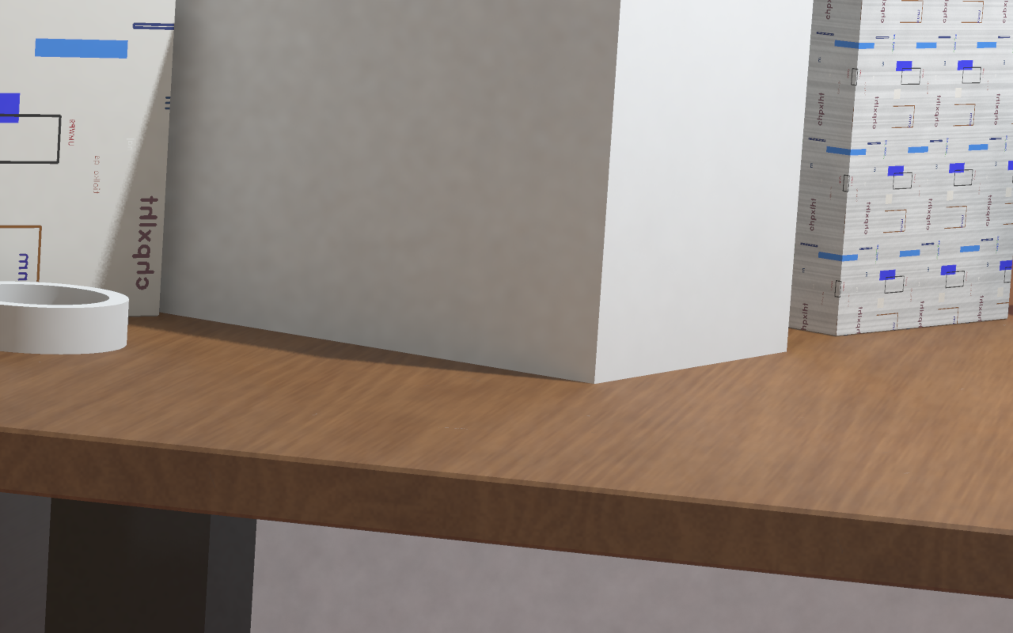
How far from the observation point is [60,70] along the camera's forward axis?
2.02 metres

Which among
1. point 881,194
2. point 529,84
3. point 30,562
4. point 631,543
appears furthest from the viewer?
point 30,562

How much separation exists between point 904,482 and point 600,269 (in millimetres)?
280

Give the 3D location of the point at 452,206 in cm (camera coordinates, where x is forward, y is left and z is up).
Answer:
(197.3, 2.9, 5.8)

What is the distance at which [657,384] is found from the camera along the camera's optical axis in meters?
1.94

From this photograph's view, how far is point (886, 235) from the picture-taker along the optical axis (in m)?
2.19

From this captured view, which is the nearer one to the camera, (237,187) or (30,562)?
(237,187)

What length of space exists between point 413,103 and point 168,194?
17.6cm

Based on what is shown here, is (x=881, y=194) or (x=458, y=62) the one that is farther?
(x=881, y=194)

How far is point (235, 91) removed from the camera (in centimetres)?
204.8

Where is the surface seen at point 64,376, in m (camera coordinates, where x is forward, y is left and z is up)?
(1.844, 0.218, -0.029)

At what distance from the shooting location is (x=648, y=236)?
77.07 inches

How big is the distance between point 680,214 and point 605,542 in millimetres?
381

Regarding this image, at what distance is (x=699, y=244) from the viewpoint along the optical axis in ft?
6.57

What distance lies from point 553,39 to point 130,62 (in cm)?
25.4

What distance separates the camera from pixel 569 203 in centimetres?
193.2

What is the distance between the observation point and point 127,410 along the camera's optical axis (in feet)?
5.76

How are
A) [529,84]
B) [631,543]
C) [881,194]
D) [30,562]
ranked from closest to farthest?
[631,543]
[529,84]
[881,194]
[30,562]

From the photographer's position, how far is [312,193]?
2024mm

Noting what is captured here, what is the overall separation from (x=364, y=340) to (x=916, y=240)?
384 millimetres

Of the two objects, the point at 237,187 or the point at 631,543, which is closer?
the point at 631,543

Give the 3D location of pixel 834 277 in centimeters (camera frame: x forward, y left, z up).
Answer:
(216.9, -19.0, 2.3)

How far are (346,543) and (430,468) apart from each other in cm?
312.5
